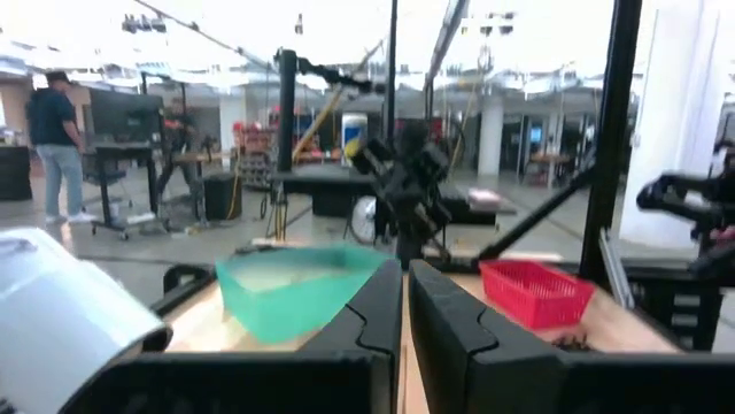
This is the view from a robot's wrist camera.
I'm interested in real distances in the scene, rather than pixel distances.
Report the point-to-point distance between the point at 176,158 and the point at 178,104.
Looks like 3.8 feet.
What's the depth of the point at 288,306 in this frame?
About 1.6 feet.
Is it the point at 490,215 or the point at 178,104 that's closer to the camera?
The point at 490,215, it seems.
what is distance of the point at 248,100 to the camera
15.0 feet, roughly.
